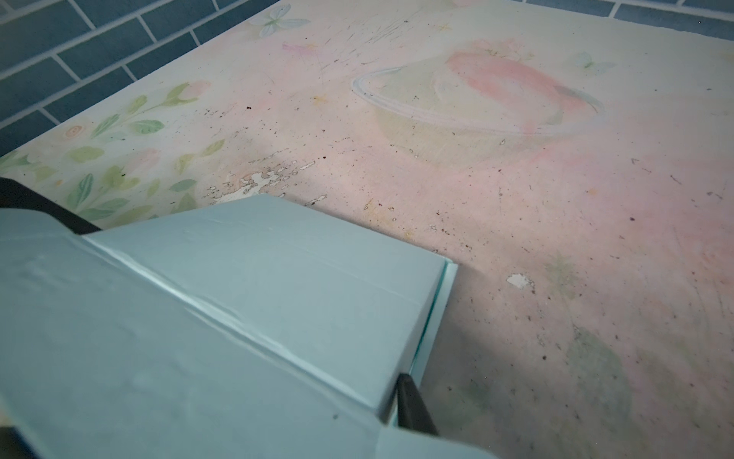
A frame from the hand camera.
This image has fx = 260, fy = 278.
How deep is the finished light blue box at pixel 225,330 relative to the fingertips, in the gripper's pointing direction in millimetres?
6mm
Is the finished light blue box at pixel 225,330 sitting left or right of the fingertips?
(1) right
(2) left
2
